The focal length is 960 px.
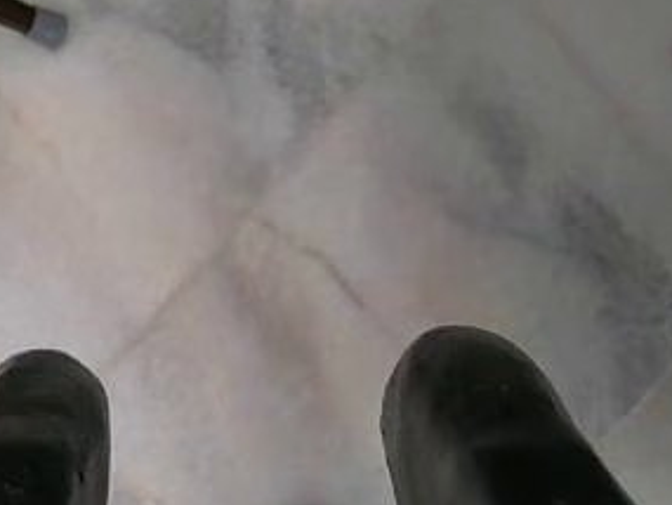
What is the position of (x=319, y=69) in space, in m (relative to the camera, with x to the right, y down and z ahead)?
(-0.014, -0.126, 0.696)

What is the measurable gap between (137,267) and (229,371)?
95 mm

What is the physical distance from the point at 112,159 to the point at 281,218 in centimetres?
12.5

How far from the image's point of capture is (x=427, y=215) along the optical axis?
68.5cm

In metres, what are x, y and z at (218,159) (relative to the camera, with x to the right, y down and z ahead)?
(-0.083, -0.064, 0.678)

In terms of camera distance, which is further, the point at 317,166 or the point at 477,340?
the point at 317,166

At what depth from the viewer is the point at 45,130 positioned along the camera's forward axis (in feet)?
2.195

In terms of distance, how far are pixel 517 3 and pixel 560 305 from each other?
0.211m

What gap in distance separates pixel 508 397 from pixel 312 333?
1.889 ft

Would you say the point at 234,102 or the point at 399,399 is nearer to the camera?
the point at 399,399

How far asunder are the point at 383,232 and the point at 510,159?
0.329 feet

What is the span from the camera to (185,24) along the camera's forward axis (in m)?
0.692

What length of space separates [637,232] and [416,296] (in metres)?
0.155

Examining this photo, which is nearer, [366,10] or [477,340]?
[477,340]

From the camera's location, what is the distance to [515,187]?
2.277ft

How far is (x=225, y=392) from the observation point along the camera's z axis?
25.62 inches

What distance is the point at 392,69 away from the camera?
70.0cm

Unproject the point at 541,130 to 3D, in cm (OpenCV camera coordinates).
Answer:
(13.6, -8.1, 70.3)

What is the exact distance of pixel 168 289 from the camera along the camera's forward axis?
2.162ft

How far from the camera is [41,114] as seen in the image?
2.201 feet

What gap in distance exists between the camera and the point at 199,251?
665 mm
